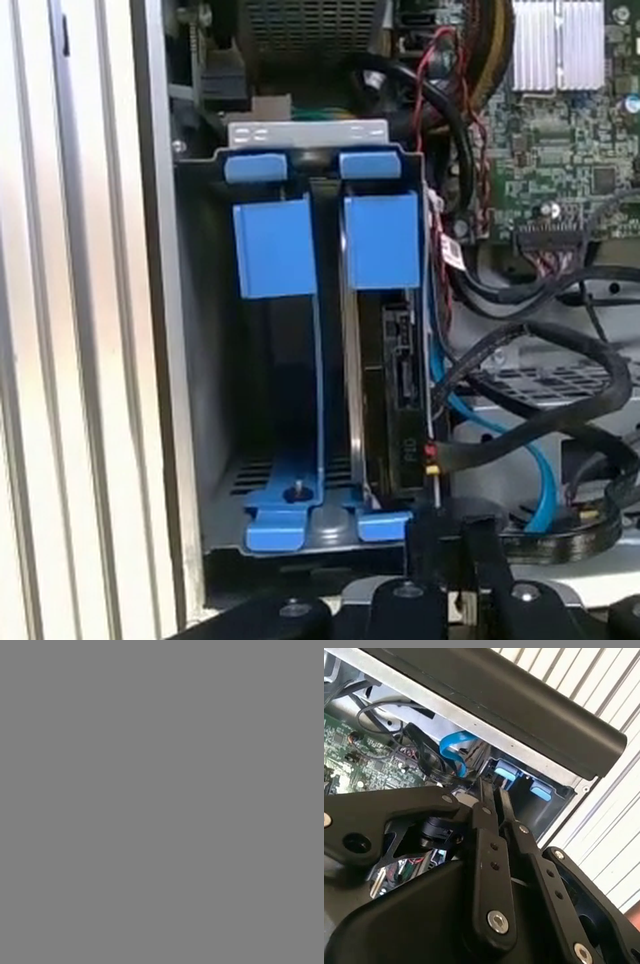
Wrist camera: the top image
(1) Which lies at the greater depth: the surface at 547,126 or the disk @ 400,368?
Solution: It would be the surface at 547,126.
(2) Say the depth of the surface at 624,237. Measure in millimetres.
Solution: I'd estimate 338 millimetres.
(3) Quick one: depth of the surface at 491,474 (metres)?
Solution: It's about 0.266 metres away.
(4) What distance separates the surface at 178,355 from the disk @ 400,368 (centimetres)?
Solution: It comes to 6.3 centimetres.
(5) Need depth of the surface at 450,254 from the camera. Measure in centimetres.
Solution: 29.1 centimetres, roughly.
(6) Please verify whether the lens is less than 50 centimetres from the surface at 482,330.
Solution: yes
